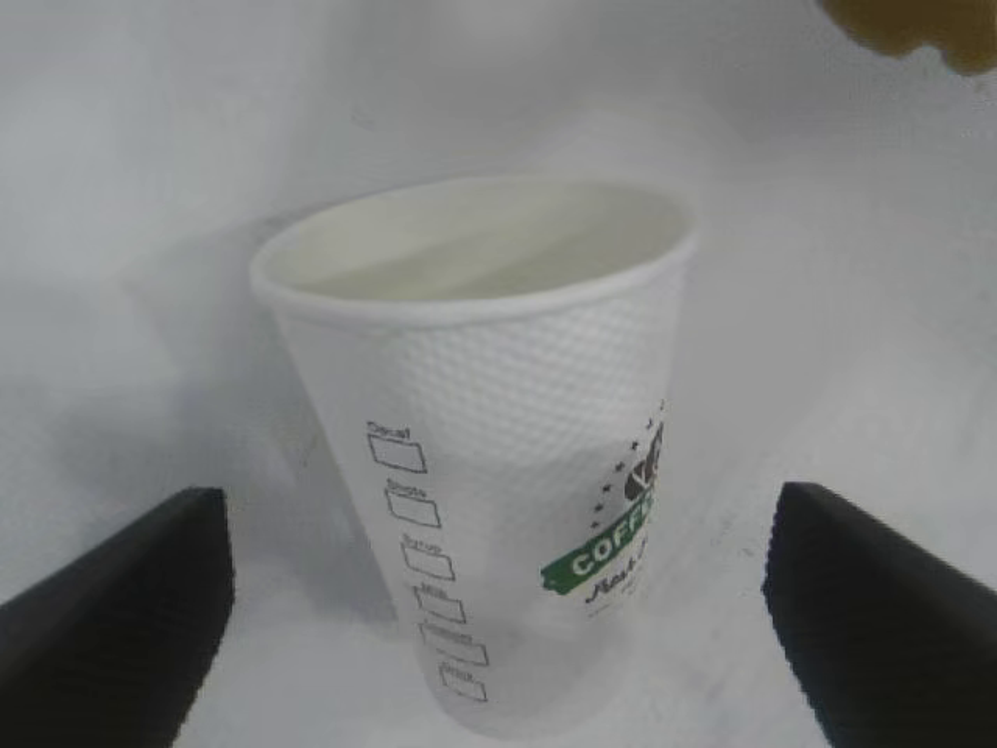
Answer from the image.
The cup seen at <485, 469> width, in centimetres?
7.0 cm
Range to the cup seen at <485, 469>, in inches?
About 5.7 in from the camera.
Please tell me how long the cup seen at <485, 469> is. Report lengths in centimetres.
10.7 cm.
